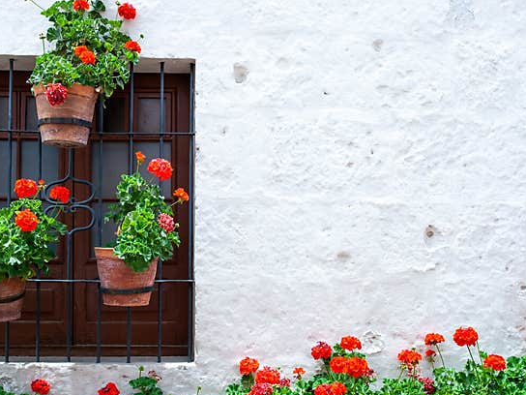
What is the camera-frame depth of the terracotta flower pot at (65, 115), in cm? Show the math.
Opposite edges: (33, 94), (98, 94)
Real size across the line of sight ≈ 25.9 cm
Size in the image = 98 - 33 = 65 px
Focal length ≈ 620 px
Distance from the camera = focal length · real size / size in the image = 620 · 25.9 / 65 = 247.0 cm
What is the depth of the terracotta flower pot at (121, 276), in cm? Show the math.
Opposite edges: (97, 271), (157, 271)
Real size across the line of sight ≈ 23.3 cm
Size in the image = 157 - 97 = 60 px
Distance from the camera = focal length · real size / size in the image = 620 · 23.3 / 60 = 240.8 cm
